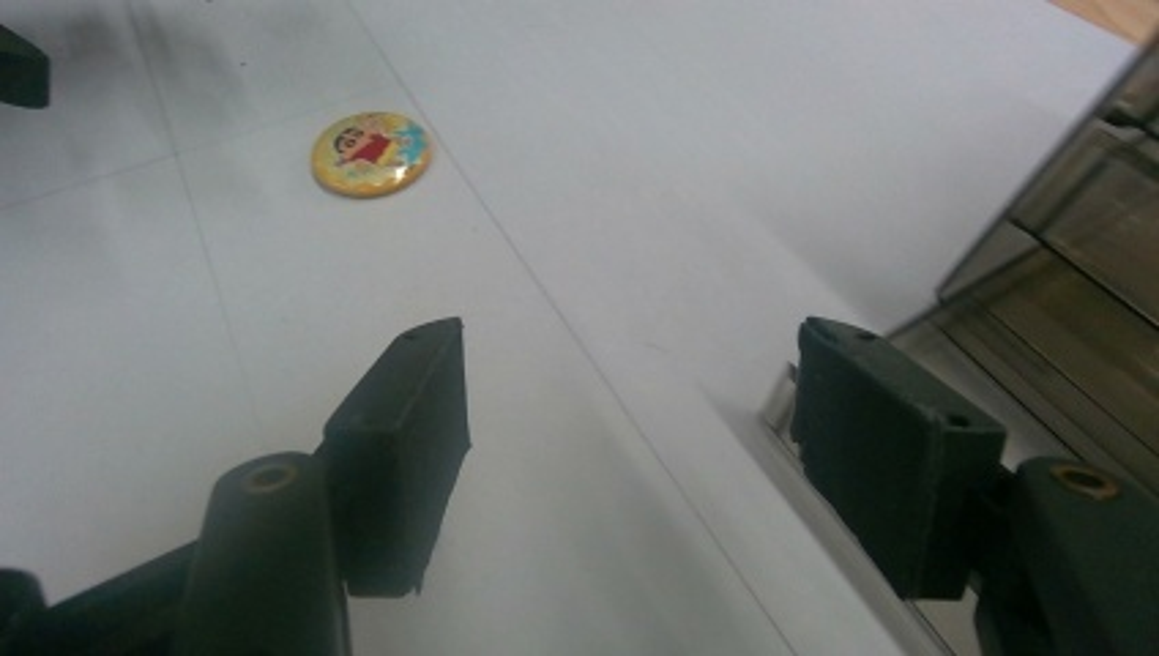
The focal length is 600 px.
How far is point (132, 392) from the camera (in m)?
0.174
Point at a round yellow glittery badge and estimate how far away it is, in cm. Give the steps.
Pixel: (373, 148)
Edges: (312, 154), (430, 154)
Size in pixels = 430 − 312 = 118 px
Actual size ≈ 4.4 cm
Depth = focal length × actual size ÷ size in pixels = 600 × 4.4 ÷ 118 = 22.4 cm
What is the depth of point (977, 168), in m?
0.227
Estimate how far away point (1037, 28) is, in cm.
28.1
